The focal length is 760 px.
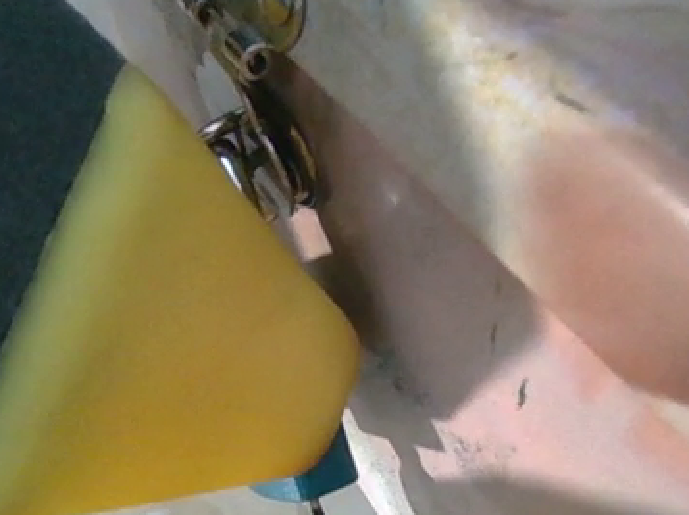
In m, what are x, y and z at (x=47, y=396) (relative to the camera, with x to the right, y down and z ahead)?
(-0.021, 0.010, 0.051)

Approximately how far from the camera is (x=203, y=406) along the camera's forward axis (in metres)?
0.062

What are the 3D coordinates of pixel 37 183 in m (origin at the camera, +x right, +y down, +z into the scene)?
(-0.021, -0.005, 0.052)

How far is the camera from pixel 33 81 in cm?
5.3

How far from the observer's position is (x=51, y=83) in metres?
0.053

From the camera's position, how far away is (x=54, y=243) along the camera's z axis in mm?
52

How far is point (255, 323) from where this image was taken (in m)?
0.065

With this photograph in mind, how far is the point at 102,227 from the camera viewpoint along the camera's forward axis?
2.09 inches

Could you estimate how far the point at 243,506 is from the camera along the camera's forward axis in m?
0.171

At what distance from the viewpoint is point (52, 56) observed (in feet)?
0.176

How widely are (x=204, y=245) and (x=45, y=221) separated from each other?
12mm

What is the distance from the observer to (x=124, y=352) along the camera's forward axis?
0.055 metres

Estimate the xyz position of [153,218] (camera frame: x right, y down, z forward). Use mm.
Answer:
(-14, -3, 55)

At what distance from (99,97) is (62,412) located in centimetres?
2.3
